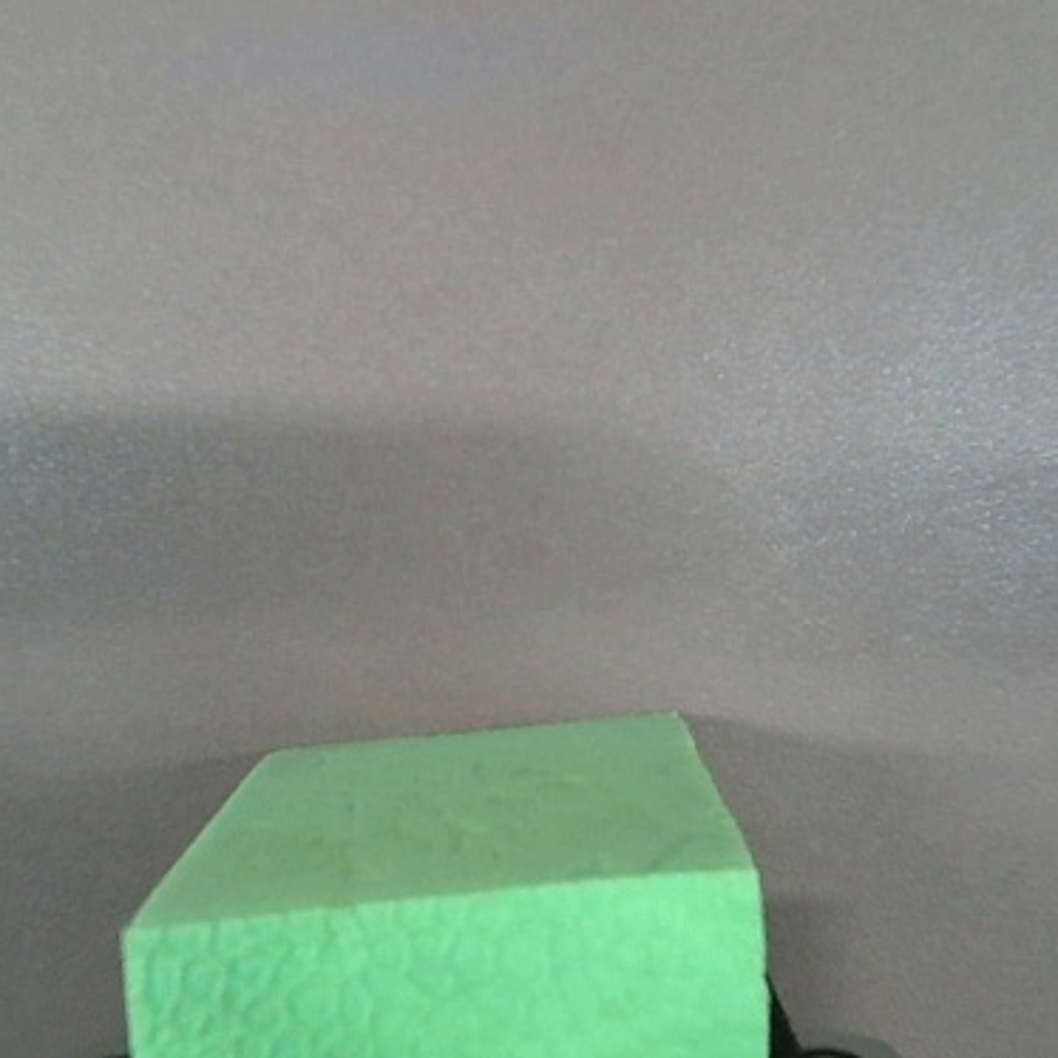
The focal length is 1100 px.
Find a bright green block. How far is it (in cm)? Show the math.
Pixel: (494, 923)
Endpoints: (127, 966), (760, 913)
Span in pixels = √((760 − 127)² + (966 − 913)²) = 635 px
Physical span ≈ 6.0 cm
Distance from the camera = focal length × physical span / span in pixels = 1100 × 6.0 / 635 = 10.4 cm
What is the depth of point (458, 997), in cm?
10.7
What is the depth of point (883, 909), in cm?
16.5
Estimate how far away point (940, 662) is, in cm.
16.2
